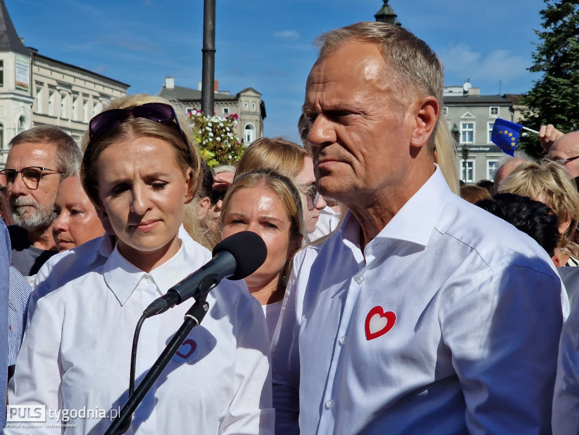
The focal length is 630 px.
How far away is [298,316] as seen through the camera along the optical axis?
237 cm

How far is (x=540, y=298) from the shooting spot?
1724 mm

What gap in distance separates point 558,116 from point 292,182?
25.2m

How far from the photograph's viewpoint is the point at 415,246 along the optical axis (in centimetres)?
196

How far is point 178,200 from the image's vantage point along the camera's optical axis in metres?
2.46

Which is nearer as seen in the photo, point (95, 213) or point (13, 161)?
point (95, 213)

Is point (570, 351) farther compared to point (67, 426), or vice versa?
point (67, 426)

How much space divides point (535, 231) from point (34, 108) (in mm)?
61051

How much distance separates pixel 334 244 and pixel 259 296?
1.01 meters

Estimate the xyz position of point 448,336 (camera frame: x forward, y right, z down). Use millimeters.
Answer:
(1757, 440, 330)

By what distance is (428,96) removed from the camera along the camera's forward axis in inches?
84.5

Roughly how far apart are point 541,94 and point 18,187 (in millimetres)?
26695

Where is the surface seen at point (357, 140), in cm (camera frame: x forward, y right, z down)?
(207, 22, -25)

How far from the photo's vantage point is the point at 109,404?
2.13 meters

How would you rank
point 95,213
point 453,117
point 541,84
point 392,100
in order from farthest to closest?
point 453,117 → point 541,84 → point 95,213 → point 392,100

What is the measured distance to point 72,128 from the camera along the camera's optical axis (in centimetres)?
6300

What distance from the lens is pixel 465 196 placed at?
192 inches

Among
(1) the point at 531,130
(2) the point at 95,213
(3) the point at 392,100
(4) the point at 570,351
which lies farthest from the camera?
(1) the point at 531,130

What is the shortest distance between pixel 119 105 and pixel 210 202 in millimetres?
2215

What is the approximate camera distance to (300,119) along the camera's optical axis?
16.2 feet

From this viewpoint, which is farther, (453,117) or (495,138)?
(453,117)

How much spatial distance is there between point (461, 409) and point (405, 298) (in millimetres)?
346

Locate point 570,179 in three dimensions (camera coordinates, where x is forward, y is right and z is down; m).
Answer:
(4.52, 2.01, -0.27)
